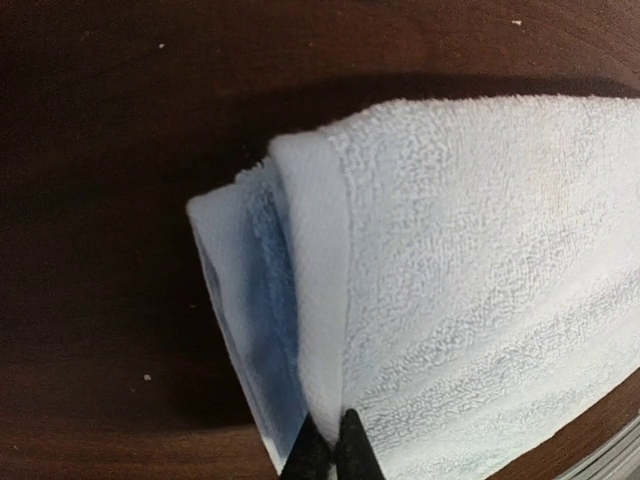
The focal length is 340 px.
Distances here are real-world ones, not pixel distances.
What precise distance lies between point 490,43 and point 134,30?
125mm

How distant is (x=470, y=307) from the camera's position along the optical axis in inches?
4.10

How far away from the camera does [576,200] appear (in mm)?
109

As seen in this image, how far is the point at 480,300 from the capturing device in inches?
4.12

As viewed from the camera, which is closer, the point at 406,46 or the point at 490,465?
the point at 406,46

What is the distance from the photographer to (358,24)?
9.2 centimetres

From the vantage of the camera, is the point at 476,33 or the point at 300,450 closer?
the point at 300,450

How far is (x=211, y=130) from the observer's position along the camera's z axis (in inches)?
3.51

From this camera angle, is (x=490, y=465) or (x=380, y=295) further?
(x=490, y=465)

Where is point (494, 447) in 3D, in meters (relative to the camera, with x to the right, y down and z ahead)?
(0.080, 0.095, 0.130)

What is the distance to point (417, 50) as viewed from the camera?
0.097 metres

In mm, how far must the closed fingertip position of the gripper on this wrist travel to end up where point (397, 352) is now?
30

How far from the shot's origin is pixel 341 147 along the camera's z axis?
8.4cm

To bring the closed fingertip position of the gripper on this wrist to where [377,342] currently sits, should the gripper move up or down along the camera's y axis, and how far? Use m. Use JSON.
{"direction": "up", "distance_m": 0.026}

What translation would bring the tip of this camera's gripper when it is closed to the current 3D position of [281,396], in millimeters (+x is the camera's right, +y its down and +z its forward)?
(-16, -8, 3)

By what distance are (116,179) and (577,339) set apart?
196 mm

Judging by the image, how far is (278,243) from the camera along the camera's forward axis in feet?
0.284

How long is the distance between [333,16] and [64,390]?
161mm

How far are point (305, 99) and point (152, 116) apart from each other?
4.6 cm

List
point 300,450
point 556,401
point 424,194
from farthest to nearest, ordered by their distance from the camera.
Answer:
point 556,401
point 424,194
point 300,450

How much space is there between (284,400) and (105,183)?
86 mm

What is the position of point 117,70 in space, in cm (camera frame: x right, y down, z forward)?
(-6.4, -5.5, 7.9)

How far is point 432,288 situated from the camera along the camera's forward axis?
99 millimetres

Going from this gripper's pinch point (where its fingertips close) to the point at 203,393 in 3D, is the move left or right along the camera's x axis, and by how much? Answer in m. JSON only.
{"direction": "left", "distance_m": 0.044}

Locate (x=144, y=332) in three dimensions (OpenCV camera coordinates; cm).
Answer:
(-5.9, 2.6, 9.5)

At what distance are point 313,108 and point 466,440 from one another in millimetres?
143

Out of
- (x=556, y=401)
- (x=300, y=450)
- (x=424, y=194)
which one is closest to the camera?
(x=300, y=450)
